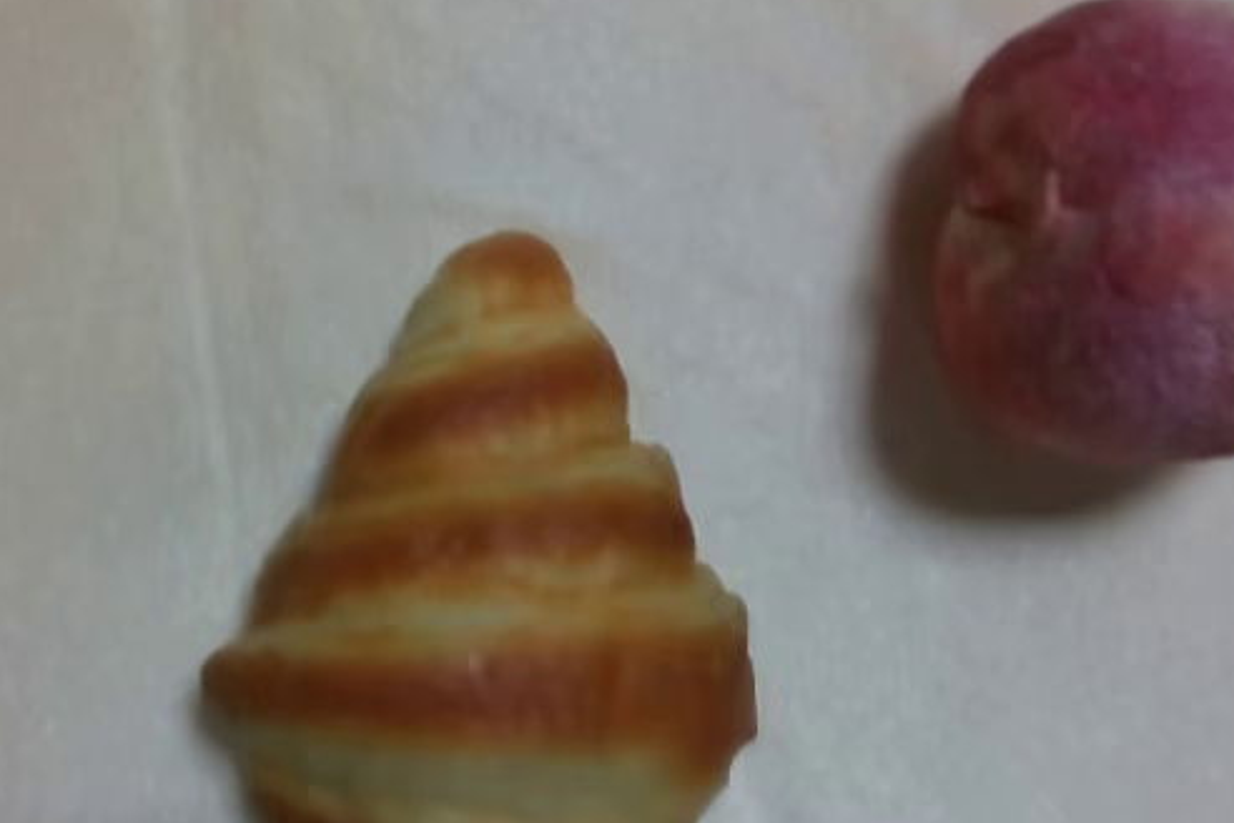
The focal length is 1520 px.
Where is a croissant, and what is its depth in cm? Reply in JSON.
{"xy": [482, 686], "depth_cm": 21.0}
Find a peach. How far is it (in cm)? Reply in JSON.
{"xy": [1107, 234], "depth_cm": 20.9}
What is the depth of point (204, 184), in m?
0.248
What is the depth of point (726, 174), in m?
0.256
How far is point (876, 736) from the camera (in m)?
0.270
